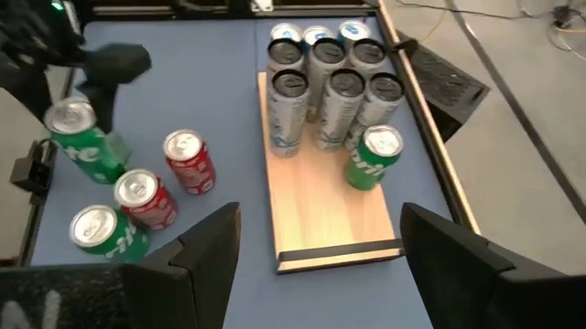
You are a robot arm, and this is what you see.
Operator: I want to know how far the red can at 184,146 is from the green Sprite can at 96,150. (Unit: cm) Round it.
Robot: about 11 centimeters
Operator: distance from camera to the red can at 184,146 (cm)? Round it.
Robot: about 44 centimeters
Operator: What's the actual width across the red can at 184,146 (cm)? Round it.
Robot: about 6 centimeters
